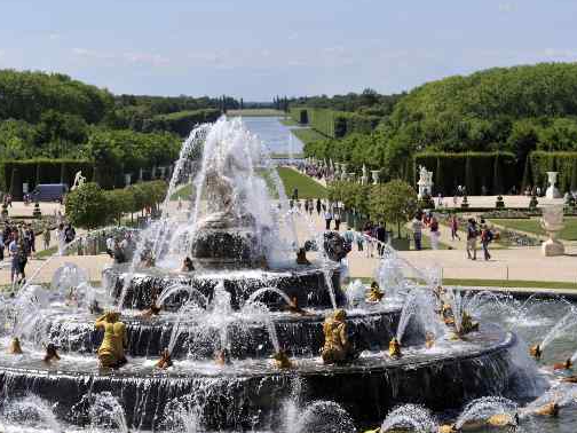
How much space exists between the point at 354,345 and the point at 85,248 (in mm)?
26492

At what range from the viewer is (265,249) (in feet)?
79.3

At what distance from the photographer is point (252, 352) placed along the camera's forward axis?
19.9 meters

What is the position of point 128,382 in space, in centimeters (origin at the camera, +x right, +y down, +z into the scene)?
(-242, 250, 1785)

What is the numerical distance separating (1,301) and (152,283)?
448 cm

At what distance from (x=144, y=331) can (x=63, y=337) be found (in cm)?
163

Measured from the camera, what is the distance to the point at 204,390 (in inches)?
695

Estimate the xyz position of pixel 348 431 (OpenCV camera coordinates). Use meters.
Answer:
(0.89, 3.17, 17.55)

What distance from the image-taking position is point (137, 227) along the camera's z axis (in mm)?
60291

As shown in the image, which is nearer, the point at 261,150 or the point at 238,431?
the point at 238,431

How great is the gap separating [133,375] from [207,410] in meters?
1.38

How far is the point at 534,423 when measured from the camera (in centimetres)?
1805

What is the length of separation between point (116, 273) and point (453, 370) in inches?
293

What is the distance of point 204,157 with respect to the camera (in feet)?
79.0

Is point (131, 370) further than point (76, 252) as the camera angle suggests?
No

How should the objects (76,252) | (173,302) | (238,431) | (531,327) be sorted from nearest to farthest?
(238,431) → (173,302) → (531,327) → (76,252)

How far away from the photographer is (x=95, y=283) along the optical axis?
1288 inches

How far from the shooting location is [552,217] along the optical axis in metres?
41.2

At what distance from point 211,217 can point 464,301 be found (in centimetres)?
786

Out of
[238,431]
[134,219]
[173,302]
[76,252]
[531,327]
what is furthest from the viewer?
[134,219]

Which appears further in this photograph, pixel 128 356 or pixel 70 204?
pixel 70 204

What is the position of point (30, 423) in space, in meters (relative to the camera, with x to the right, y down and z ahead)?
(-3.96, 3.17, 18.03)

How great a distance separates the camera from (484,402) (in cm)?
1876
